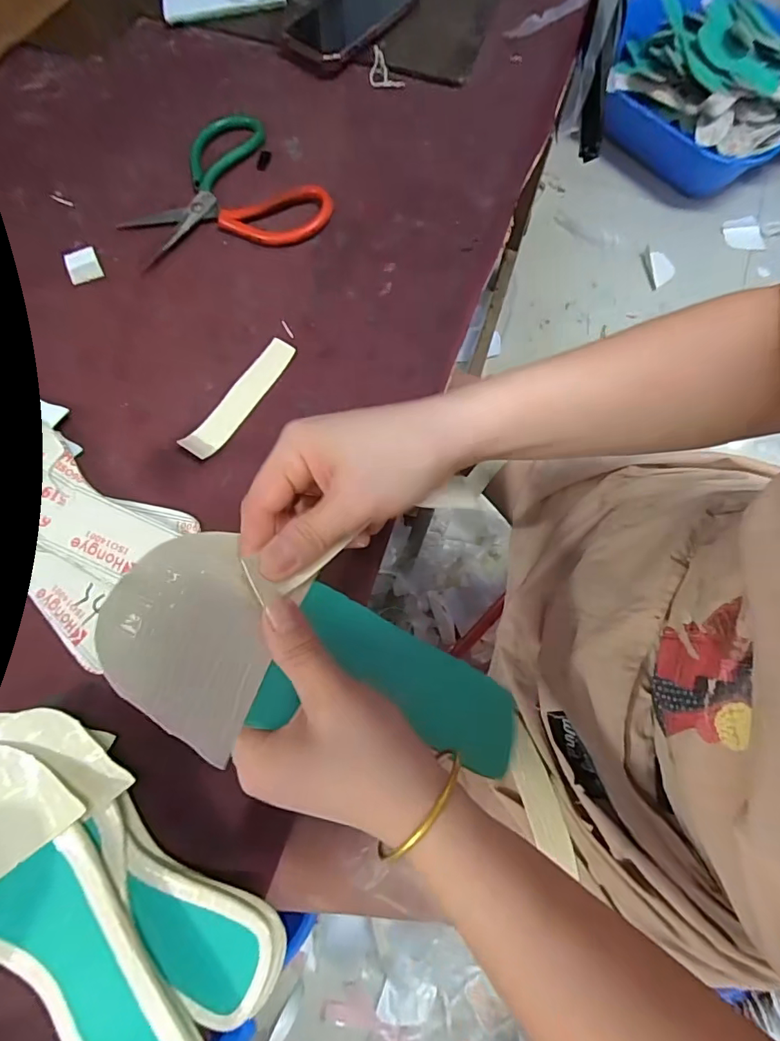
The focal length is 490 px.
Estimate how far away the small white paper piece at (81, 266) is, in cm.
44.5
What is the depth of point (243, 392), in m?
0.394
